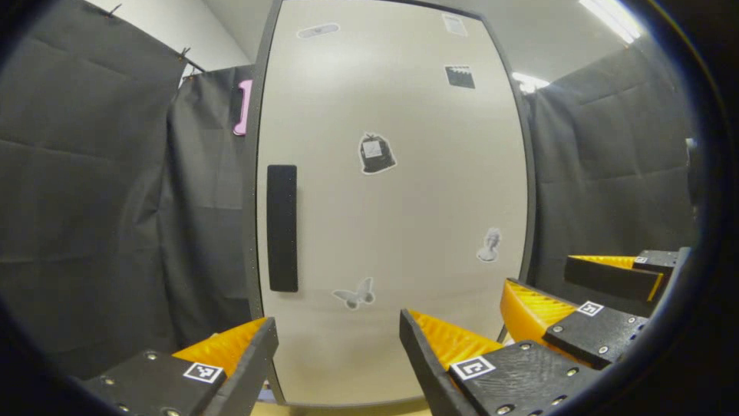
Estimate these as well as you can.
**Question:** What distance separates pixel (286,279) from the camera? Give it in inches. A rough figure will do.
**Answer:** 9 in.

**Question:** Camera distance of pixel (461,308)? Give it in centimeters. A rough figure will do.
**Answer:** 29 cm.

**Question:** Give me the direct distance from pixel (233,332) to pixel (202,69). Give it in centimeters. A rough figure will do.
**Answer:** 161 cm.

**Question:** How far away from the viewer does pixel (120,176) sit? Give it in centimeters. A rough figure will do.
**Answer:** 55 cm.

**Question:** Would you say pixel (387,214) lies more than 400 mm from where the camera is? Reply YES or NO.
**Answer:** NO.

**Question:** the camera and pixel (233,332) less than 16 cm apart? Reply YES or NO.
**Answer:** YES.

